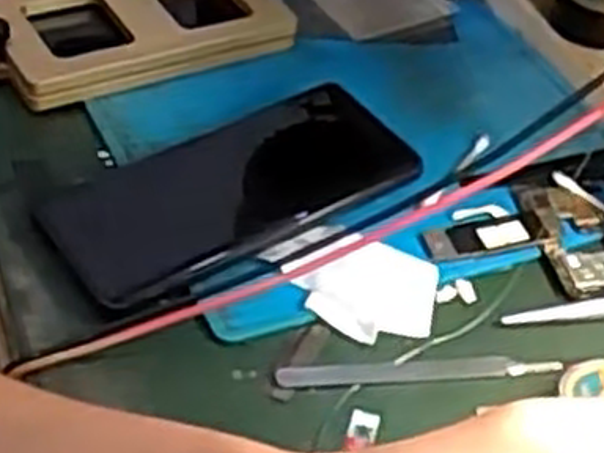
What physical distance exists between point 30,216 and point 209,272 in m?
0.093

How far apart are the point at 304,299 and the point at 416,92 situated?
186 mm

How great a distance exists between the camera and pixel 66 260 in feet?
1.574

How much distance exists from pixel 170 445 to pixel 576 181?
0.958 ft

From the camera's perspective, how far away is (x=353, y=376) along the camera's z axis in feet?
1.490

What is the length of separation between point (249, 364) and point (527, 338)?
12.0 centimetres

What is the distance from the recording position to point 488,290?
1.633 ft

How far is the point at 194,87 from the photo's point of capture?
0.585 meters

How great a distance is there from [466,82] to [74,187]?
0.227 metres

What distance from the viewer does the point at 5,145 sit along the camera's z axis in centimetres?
53.2

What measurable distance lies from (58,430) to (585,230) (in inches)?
11.34

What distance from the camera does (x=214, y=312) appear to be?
45.8 centimetres

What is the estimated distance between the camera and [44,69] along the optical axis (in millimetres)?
546

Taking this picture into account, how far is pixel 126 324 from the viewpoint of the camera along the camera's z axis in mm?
442

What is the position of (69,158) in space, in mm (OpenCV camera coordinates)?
(-109, -32, 533)

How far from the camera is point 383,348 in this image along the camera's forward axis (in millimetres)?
469

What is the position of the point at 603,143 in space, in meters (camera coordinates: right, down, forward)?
(0.148, -0.040, 0.562)

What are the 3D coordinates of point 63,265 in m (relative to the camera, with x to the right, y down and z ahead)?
(-0.102, 0.017, 0.481)
